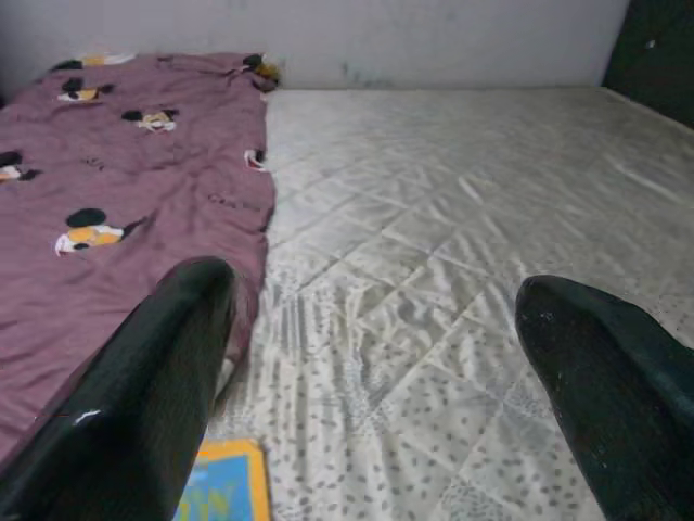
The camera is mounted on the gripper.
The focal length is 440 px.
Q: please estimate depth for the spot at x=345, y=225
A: 73.0 cm.
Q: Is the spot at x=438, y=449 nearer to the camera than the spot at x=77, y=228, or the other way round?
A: I'd say the spot at x=438, y=449.
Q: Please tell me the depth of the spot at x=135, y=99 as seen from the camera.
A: It's about 107.1 cm away.
